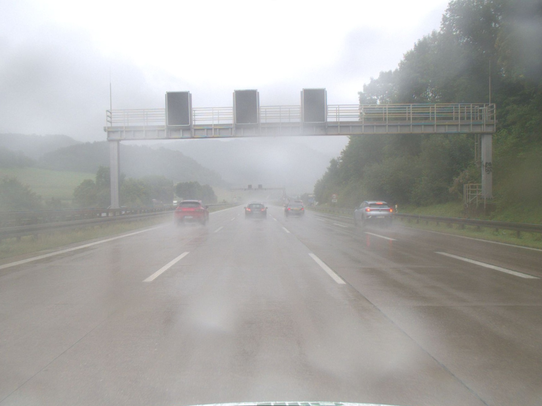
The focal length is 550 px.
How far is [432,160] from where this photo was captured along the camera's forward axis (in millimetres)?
47494

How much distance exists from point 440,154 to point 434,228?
1588cm

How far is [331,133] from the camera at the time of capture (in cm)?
3380

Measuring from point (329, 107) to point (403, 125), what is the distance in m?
4.78

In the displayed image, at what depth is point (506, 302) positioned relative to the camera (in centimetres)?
863

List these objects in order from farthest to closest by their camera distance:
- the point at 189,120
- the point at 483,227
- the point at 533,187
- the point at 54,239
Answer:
the point at 189,120, the point at 533,187, the point at 483,227, the point at 54,239

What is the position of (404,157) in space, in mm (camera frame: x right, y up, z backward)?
(13090, 4208, -53400)

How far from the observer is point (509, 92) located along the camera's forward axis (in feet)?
160

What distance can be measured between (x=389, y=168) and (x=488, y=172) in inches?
758

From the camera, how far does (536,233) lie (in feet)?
70.5

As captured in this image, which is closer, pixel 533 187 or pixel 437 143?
pixel 533 187

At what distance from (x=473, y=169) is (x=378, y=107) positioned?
10.4 m

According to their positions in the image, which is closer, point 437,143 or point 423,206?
point 437,143

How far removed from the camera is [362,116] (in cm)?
3345

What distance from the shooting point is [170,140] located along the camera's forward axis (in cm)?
3337

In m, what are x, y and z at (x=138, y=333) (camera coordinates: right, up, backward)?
(-1.56, -1.46, -6.43)

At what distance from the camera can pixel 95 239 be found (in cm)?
2274

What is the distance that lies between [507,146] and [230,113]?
60.2 ft

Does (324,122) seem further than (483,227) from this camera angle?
Yes

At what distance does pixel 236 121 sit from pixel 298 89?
14.0 feet

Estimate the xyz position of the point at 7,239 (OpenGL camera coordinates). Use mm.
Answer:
(-7579, -988, -15770)

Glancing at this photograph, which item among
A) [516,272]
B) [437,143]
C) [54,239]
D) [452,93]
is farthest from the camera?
[452,93]

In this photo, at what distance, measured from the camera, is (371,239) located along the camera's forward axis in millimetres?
32938
